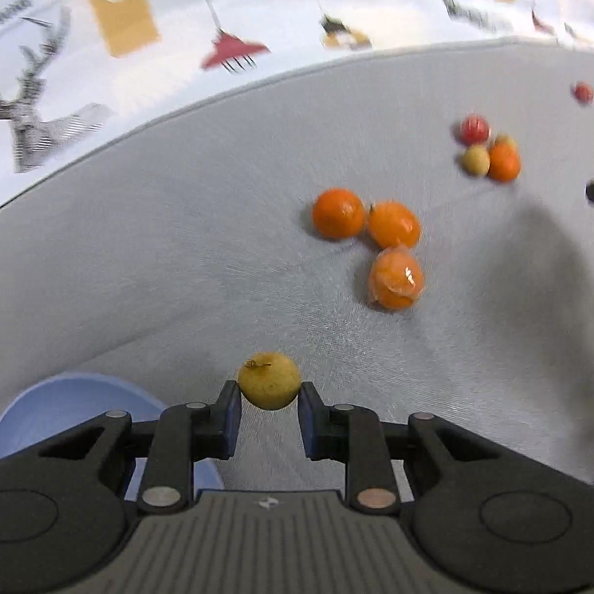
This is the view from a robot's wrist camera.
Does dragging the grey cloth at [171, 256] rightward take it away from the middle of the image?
no

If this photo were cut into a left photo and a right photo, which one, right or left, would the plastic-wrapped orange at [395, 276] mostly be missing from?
left

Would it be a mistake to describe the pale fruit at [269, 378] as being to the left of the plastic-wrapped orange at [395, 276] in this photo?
no

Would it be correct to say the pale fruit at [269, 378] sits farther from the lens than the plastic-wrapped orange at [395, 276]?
no

